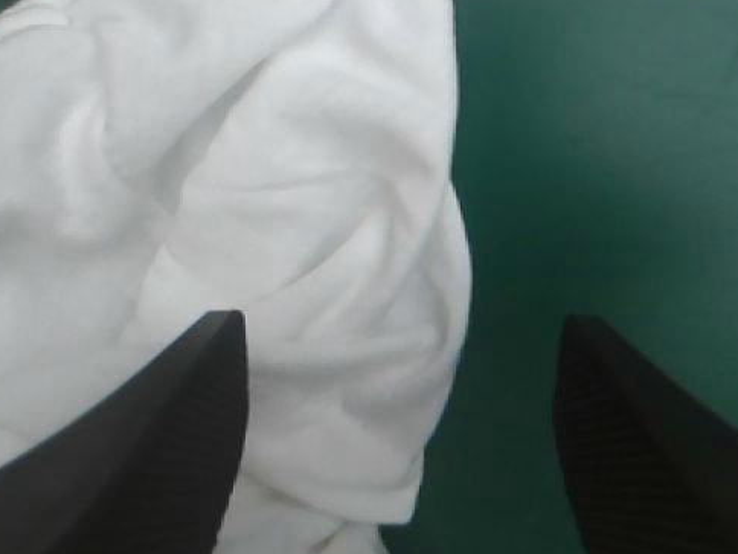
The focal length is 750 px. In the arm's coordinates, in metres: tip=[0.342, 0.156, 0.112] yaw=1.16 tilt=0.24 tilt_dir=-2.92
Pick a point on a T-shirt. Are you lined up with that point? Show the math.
T-shirt: at (258, 190)
Where the gripper would land: (409, 340)
Error right in the picture ≈ -0.027 m
Error up in the picture ≈ 0.026 m
Picture right, in the arm's axes = (cos(yaw), sin(yaw)) = (cos(1.16), sin(1.16)) = (0.399, 0.917)
Picture up, in the arm's axes = (-sin(yaw), cos(yaw)) = (-0.917, 0.399)
Move = error right · picture right + error up · picture up = -0.027 · (0.399, 0.917) + 0.026 · (-0.917, 0.399) = (-0.035, -0.014) m
Target = tip + move = (0.342, 0.156) + (-0.035, -0.014) = (0.307, 0.142) m
Length of the move = √((-0.035)² + (-0.014)²) = 0.038 m
Lined up (within 0.02 m)? 0.038 ≥ 0.02, so no
